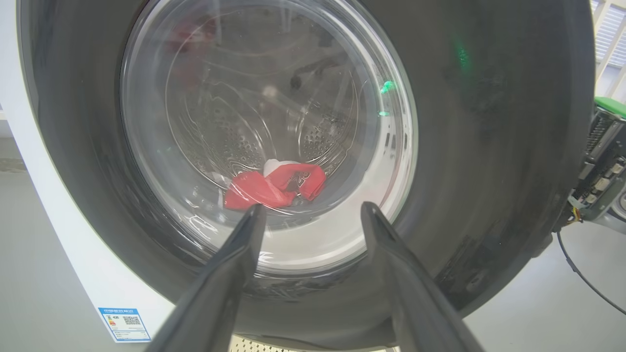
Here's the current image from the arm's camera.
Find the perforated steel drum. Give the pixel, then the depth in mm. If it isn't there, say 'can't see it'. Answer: <230, 146>, 388 mm
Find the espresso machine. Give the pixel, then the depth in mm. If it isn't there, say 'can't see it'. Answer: can't see it
